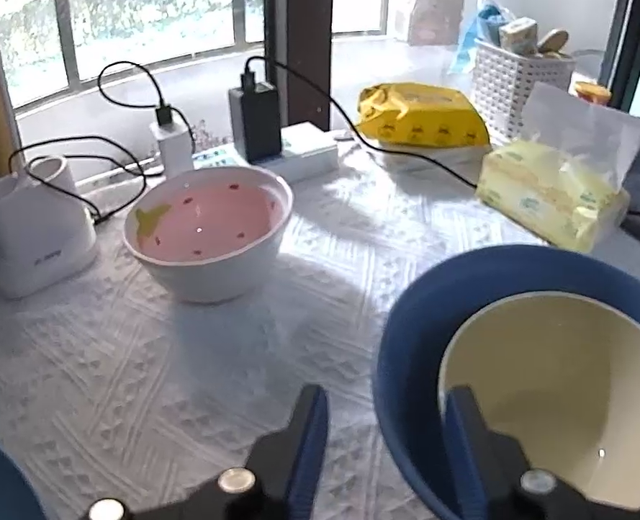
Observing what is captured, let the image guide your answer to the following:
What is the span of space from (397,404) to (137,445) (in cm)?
15.4

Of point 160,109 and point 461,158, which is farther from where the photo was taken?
point 461,158

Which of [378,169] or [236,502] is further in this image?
[378,169]

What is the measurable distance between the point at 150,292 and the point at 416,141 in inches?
11.23

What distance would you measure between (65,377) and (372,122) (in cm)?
33.9

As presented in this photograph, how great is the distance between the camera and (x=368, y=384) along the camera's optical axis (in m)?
0.250

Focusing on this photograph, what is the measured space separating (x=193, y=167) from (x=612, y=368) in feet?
1.131

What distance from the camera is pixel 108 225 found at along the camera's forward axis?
0.383 meters

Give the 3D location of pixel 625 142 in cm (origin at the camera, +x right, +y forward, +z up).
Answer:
(26.2, 30.9, 11.0)

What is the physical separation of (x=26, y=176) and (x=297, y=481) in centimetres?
37.2

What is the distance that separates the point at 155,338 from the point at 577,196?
33.9cm

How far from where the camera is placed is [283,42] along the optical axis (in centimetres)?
50.5

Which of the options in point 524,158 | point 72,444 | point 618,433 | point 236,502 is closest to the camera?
point 236,502

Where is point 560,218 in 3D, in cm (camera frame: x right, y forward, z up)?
(19.4, 32.1, 3.7)

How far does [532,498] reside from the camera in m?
0.064

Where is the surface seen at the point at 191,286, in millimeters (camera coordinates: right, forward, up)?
(-82, 272, -16)

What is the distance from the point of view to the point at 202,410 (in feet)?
0.784

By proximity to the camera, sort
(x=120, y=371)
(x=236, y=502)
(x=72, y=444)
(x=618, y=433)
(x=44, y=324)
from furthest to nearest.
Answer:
(x=44, y=324), (x=120, y=371), (x=72, y=444), (x=618, y=433), (x=236, y=502)

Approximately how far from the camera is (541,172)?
1.107 feet

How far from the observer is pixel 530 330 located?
20.0 centimetres

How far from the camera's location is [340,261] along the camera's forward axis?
1.104 ft

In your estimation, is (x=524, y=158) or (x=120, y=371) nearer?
(x=120, y=371)

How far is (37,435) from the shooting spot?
0.722 ft
